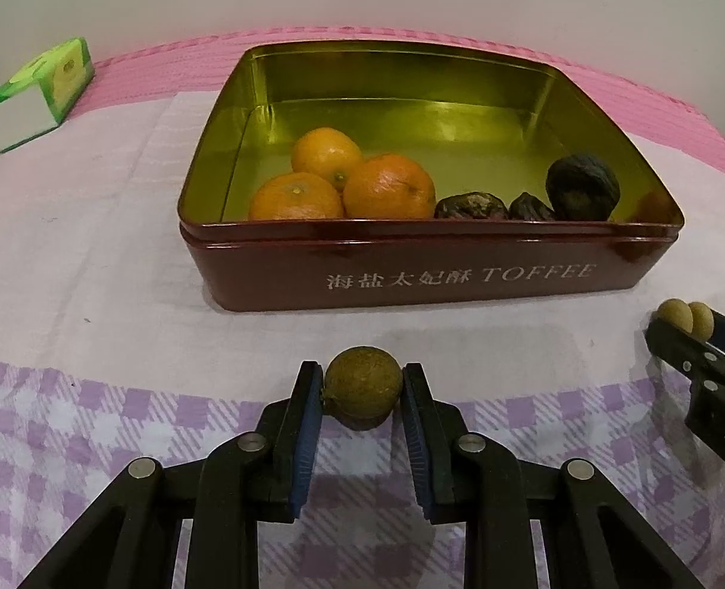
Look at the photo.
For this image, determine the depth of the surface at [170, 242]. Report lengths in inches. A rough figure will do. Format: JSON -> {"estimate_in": 7}
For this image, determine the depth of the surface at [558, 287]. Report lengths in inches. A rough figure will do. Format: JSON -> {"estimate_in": 6}
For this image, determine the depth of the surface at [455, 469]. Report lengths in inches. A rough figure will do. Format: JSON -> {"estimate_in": 3}
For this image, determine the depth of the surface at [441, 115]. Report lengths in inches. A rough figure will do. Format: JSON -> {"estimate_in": 10}
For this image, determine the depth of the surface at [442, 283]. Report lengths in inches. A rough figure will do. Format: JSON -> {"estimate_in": 6}
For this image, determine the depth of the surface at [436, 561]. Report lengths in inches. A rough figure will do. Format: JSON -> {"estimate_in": 4}
